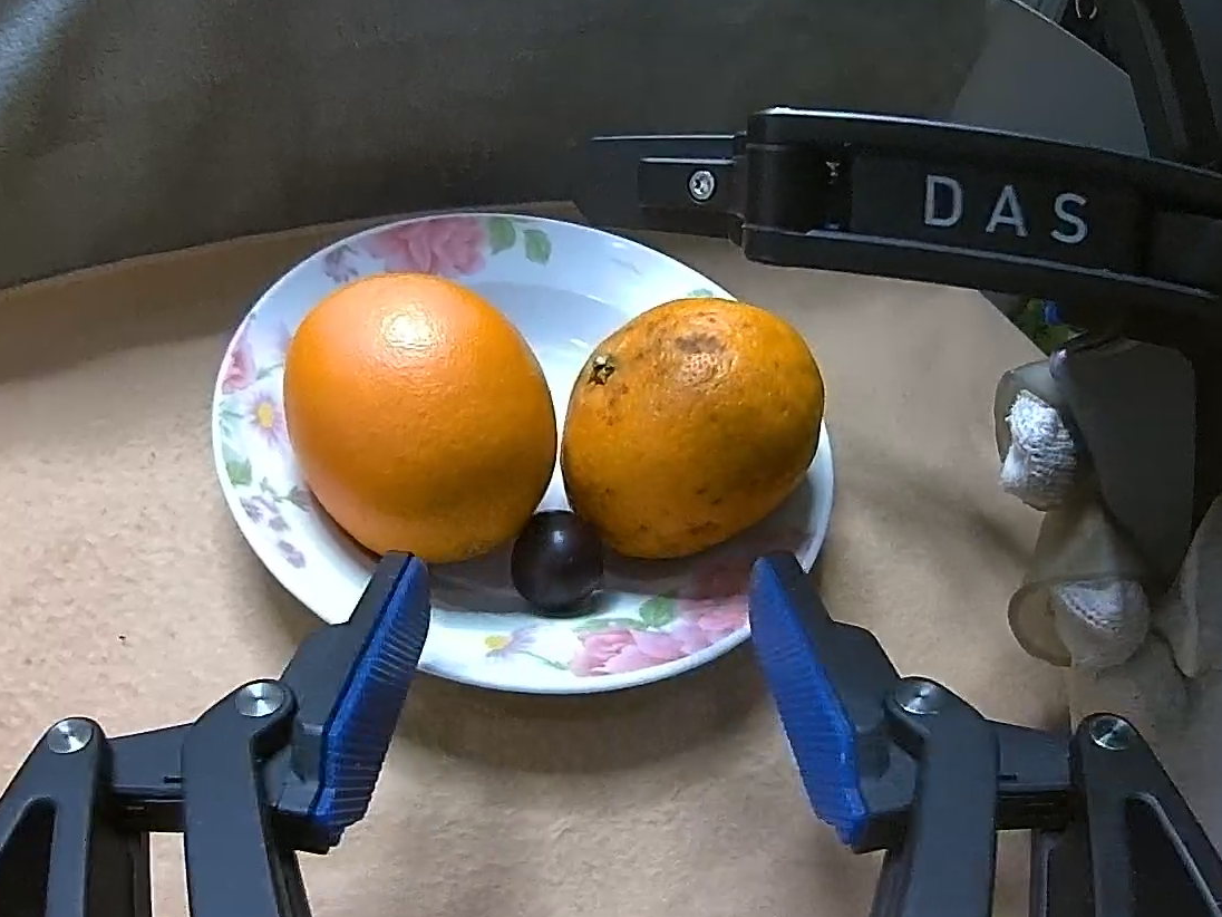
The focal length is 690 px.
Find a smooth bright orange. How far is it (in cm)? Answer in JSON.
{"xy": [420, 404], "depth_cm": 14.1}
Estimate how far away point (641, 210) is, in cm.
12.7
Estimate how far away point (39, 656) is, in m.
0.123
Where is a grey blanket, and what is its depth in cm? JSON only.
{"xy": [159, 1], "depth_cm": 15.1}
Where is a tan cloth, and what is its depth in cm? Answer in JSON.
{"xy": [605, 893], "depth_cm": 12.2}
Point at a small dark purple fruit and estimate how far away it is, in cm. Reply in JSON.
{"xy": [556, 560], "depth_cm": 15.9}
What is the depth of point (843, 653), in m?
0.084
